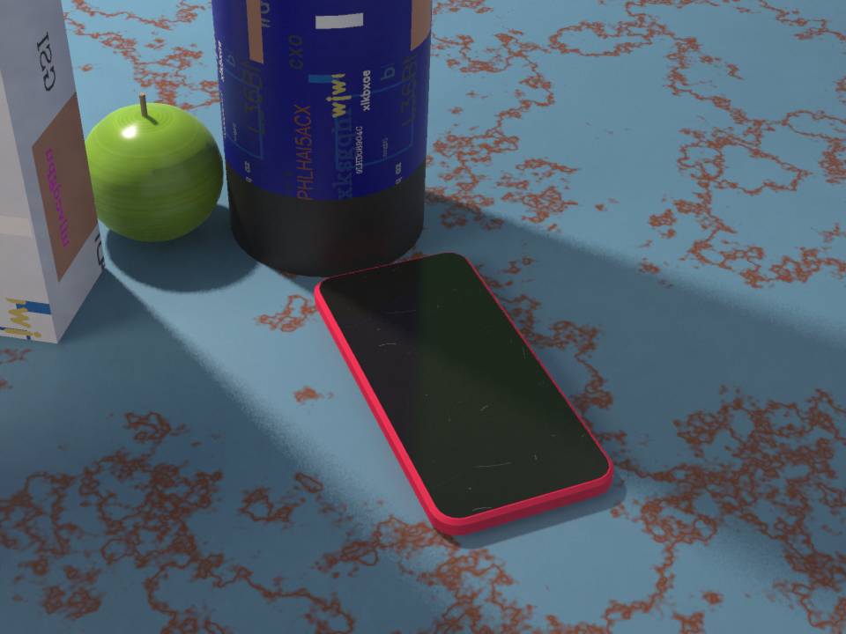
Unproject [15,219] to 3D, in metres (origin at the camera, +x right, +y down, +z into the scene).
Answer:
(-0.150, -0.036, 0.453)

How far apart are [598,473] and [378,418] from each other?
0.084 meters

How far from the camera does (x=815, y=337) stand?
0.508 meters

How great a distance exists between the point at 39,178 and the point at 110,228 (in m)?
0.078

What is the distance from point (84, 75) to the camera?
658mm

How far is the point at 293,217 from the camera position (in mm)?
511

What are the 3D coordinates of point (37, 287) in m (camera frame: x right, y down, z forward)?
(-0.148, -0.011, 0.472)

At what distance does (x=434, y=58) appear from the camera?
685 mm

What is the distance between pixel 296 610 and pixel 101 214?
8.25 inches

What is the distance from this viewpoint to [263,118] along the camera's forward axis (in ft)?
1.595

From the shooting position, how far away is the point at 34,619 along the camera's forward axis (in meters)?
0.389

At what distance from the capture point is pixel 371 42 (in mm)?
465

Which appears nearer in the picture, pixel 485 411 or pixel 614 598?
pixel 614 598

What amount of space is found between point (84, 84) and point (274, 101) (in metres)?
0.214

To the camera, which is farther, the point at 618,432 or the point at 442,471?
the point at 618,432

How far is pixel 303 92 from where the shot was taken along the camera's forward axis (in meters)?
0.473

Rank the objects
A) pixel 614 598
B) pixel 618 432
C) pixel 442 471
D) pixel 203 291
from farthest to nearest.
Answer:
pixel 203 291, pixel 618 432, pixel 442 471, pixel 614 598
